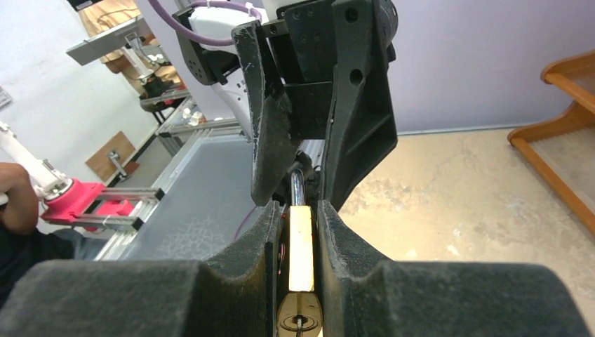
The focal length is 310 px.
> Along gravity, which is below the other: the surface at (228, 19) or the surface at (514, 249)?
The surface at (514, 249).
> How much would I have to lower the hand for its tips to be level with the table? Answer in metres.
0.406 metres.
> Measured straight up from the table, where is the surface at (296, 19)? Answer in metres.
0.459 metres.
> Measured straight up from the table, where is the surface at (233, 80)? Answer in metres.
0.328 metres.
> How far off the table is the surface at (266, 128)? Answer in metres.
0.407 metres.
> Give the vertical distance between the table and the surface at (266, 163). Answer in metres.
0.390 metres.
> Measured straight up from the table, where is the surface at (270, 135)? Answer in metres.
0.400 metres.
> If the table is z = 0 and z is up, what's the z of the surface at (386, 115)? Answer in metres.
0.394 metres.
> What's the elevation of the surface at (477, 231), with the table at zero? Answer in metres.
0.000 metres.
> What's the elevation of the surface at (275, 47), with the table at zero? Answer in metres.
0.440 metres.
